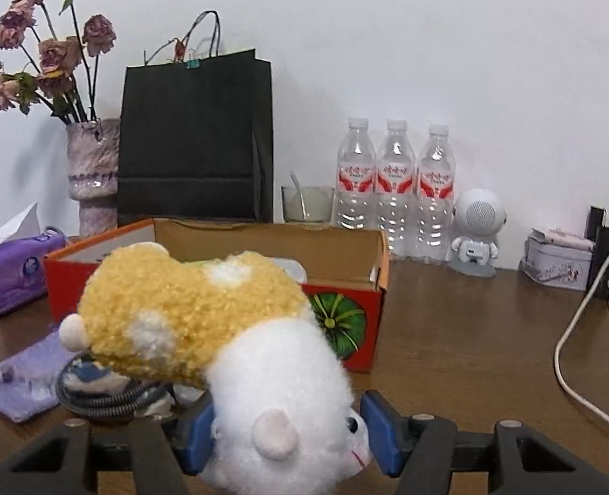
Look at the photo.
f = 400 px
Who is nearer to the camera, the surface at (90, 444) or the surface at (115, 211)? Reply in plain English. It looks like the surface at (90, 444) is nearer.
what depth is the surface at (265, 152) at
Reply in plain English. About 63.2 cm.
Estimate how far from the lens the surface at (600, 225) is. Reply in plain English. The depth is 56.1 cm.
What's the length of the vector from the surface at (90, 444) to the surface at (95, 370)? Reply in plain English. Around 18.9 cm.
